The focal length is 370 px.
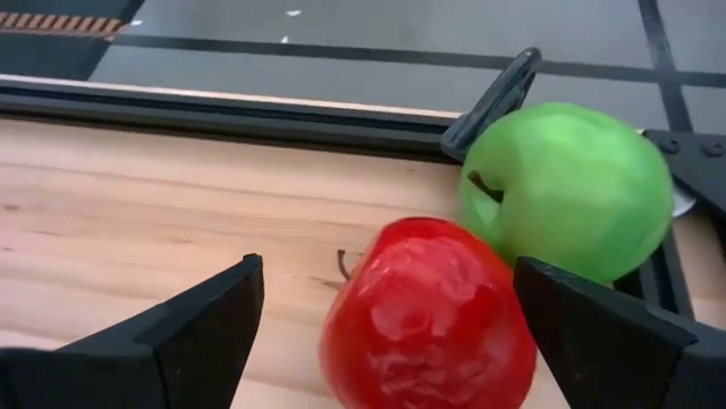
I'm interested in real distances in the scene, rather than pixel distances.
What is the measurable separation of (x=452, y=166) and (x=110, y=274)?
20.6cm

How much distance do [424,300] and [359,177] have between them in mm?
128

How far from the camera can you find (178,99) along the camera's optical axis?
0.246m

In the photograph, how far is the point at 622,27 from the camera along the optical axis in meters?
1.544

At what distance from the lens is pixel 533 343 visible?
113 mm

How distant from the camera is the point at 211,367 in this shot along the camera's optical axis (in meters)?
0.075

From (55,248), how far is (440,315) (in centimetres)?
23.0

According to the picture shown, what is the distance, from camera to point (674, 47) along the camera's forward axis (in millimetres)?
1476

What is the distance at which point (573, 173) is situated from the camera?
0.140 m

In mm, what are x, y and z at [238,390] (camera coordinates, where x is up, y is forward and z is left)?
(-87, 173, 57)

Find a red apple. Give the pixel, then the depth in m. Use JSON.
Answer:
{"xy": [425, 312], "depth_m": 0.104}

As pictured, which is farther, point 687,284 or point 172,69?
point 172,69

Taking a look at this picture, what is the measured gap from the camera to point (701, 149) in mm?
197

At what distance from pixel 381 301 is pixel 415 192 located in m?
0.118

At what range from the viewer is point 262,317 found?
18.8 cm

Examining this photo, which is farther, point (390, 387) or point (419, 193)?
point (419, 193)

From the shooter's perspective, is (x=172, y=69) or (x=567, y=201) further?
(x=172, y=69)

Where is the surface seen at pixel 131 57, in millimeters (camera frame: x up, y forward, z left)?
(636, 1553, 977)
